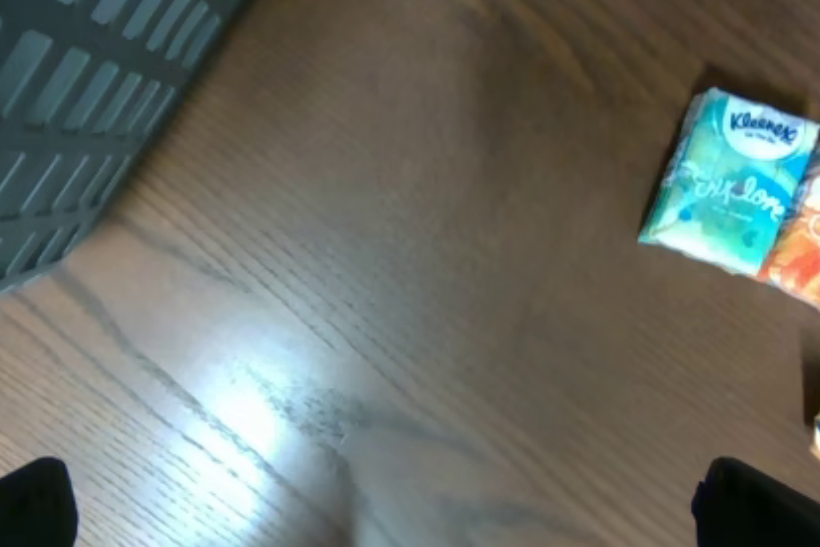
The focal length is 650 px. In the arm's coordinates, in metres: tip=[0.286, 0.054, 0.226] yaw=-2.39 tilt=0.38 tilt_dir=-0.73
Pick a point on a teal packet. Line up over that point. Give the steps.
Teal packet: at (745, 143)
Going straight down, the gripper lands at: (394, 302)
Offset right in the image ~ 0.156 m
Offset up in the image ~ 0.079 m
Image right, in the arm's axes = (cos(yaw), sin(yaw)) = (cos(-2.39), sin(-2.39)) = (-0.731, -0.683)
Image up, in the arm's axes = (-sin(yaw), cos(yaw)) = (0.683, -0.731)
Move = offset right * image right + offset up * image up = 0.156 * (-0.731, -0.683) + 0.079 * (0.683, -0.731) = (-0.060, -0.164) m
Target = tip + move = (0.286, 0.054) + (-0.060, -0.164) = (0.226, -0.110) m
Length of the move = sqrt((-0.060)**2 + (-0.164)**2) = 0.175 m
Already lined up (within 0.02 m)? 0.175 >= 0.02, so no
